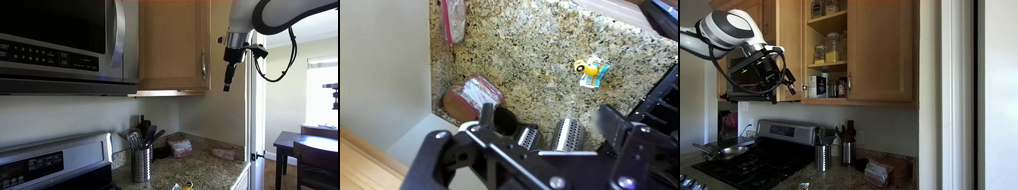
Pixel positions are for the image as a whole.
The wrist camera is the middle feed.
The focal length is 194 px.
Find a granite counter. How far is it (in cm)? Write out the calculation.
Position in the image: (530, 39)
Opposite edges: (431, 75), (662, 75)
Size in pixels = 662 - 431 = 231 px
True size ≈ 82.9 cm
Distance = focal length * true size / size in pixels = 194 * 82.9 / 231 = 69.6 cm
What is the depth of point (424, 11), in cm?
64.6
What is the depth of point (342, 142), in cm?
44.2
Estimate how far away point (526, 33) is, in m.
0.668
